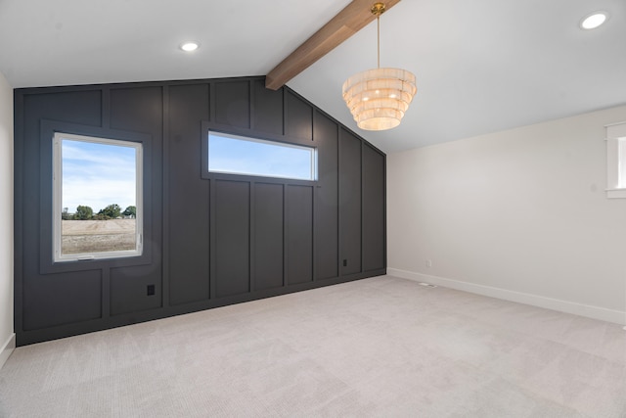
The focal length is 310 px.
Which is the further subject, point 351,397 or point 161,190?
point 161,190

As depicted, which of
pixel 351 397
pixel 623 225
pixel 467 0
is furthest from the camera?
pixel 623 225

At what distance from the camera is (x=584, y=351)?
8.89ft

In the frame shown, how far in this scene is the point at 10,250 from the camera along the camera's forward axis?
2.76 meters

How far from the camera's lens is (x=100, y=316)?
10.6 feet

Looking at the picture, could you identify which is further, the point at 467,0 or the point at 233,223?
the point at 233,223

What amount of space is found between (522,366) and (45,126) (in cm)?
479

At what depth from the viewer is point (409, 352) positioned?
2703 mm

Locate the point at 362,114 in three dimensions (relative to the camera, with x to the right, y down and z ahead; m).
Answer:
(0.41, -0.78, 2.51)

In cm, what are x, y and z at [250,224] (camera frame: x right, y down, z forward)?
(-89, 22, 436)

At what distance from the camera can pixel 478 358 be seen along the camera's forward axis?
8.48ft

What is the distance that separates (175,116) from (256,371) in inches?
120

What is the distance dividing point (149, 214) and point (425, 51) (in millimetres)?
3656

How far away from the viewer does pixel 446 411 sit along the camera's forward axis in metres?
1.91

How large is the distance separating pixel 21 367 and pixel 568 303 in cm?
567

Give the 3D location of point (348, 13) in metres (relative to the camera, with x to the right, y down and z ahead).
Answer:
(0.34, -1.86, 2.91)

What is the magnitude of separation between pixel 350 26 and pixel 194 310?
145 inches

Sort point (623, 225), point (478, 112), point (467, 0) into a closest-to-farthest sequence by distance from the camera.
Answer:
point (467, 0)
point (623, 225)
point (478, 112)

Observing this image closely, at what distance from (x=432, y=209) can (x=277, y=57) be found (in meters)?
3.53

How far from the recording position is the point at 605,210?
3.52 m

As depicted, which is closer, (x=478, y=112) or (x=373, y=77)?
(x=373, y=77)

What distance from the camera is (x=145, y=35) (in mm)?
2539

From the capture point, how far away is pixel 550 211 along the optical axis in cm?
396
